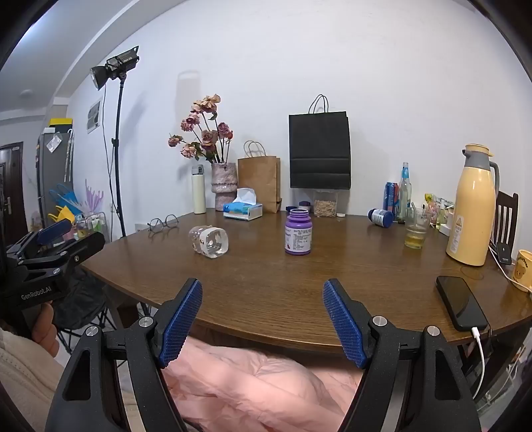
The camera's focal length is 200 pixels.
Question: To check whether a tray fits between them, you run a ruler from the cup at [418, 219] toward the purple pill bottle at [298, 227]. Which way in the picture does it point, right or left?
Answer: left

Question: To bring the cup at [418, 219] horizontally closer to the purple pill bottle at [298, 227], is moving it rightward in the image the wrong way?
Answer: yes

